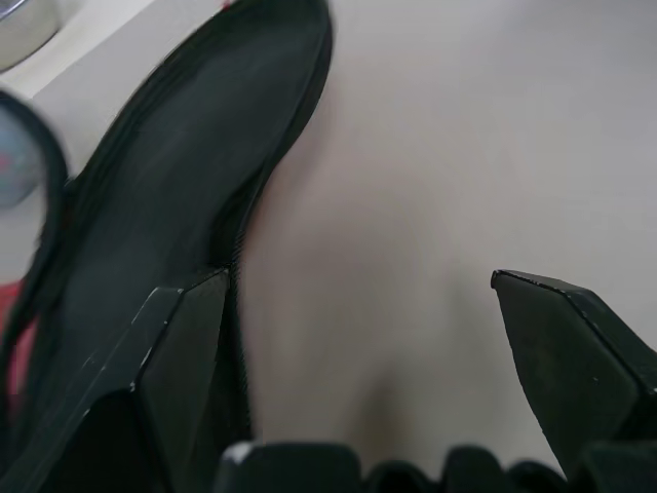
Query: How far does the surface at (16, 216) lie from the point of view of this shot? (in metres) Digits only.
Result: 0.257
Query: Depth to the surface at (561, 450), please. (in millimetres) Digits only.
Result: 72
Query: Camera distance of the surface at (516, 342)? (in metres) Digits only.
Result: 0.093
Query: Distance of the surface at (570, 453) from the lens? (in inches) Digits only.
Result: 2.7
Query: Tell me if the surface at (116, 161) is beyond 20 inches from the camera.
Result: No.
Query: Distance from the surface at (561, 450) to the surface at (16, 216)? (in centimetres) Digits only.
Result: 31.0
